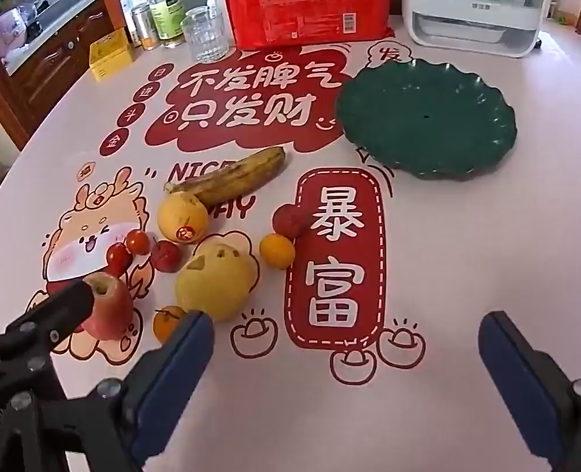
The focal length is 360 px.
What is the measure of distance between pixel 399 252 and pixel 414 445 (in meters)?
0.18

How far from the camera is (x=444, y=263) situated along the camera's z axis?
318 mm

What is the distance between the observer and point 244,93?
0.52m

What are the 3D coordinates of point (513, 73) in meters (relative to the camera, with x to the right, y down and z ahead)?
(0.374, -0.280, 0.470)

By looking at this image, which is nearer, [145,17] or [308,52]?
[308,52]

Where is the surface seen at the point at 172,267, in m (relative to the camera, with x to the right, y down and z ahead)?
(-0.124, 0.034, 0.356)

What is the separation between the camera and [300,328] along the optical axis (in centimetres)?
31.1

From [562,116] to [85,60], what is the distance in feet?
6.50

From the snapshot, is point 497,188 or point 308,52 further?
point 308,52

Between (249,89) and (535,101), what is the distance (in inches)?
18.06

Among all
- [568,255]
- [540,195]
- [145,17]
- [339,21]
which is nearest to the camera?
[568,255]

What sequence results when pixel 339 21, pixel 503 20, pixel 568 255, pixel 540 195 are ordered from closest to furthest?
pixel 568 255
pixel 540 195
pixel 503 20
pixel 339 21

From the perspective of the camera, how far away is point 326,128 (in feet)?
1.46

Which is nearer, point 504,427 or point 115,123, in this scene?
point 504,427

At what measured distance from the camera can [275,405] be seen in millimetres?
277

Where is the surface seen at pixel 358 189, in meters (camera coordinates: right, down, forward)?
(0.075, -0.051, 0.382)

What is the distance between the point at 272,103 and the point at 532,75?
1.483ft

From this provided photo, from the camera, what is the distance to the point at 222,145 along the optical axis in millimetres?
461

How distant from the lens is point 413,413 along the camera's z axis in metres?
0.25

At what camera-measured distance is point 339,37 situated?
0.56m

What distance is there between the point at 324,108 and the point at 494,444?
451 mm

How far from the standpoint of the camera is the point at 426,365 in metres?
0.27

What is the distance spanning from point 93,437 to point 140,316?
0.31 metres
